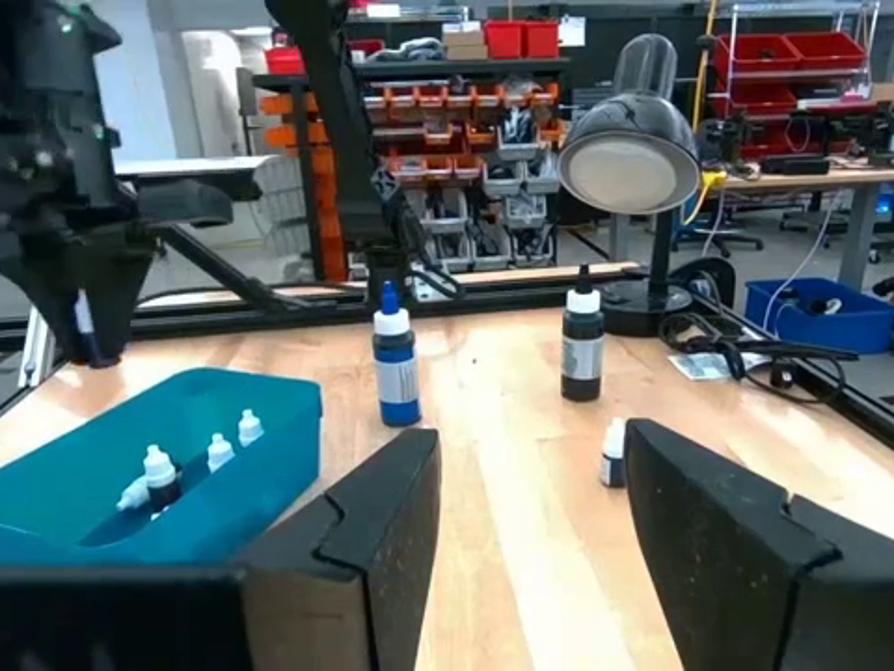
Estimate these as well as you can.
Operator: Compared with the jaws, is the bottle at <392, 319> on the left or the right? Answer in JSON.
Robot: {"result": "left"}
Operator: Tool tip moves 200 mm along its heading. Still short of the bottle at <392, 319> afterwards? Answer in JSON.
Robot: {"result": true}
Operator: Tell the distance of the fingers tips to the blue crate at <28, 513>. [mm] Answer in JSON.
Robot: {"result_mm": 375}
